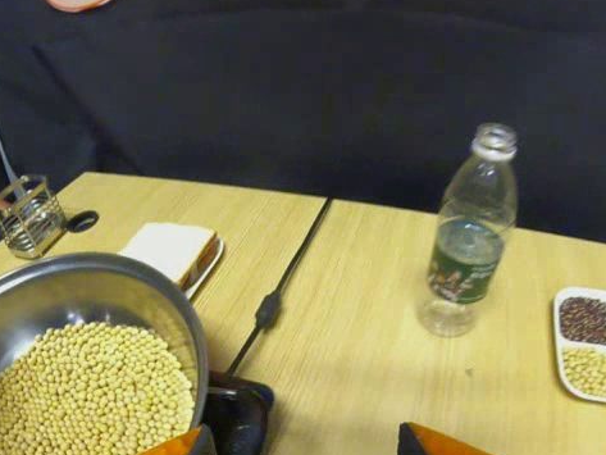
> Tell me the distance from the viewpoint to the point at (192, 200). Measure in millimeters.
650
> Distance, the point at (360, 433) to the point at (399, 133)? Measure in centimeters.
45.3
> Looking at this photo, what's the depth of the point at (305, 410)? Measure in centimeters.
33.7
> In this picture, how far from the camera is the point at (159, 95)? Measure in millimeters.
649
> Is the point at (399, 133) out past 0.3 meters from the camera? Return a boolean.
true
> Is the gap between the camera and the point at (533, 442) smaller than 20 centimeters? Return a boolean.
false
